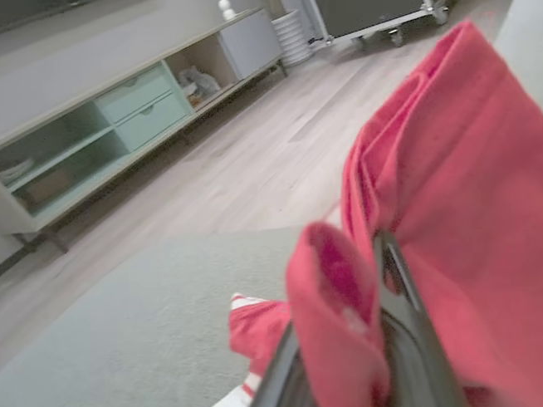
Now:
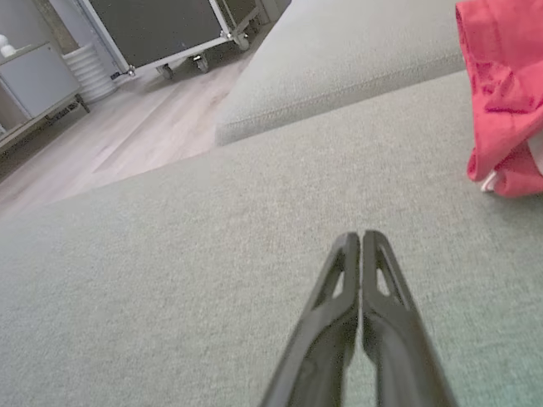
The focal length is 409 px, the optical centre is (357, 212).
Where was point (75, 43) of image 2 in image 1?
[284, 9]
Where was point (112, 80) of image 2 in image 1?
[309, 45]
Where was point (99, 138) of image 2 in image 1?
[294, 105]
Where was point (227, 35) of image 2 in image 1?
[427, 8]
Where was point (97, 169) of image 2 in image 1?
[292, 138]
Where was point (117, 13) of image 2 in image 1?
out of view
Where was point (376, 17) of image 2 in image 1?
out of view
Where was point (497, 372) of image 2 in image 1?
out of view
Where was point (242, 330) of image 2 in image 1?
out of view
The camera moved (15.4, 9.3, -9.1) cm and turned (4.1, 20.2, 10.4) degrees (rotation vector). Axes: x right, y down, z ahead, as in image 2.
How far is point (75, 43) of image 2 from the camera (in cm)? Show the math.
In image 1: (284, 9)
Lens distortion: small
Corrected for the turn = (284, 9) rotated by (-4.1, -20.2, -10.4) degrees = (84, 49)
Disparity in x = 84 - 75 = 9 px, too small to triangulate
Depth by eye ~ 292.5 cm
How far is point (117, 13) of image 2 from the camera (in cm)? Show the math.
In image 1: out of view, so can't triangulate
Depth by eye ~ 235.4 cm
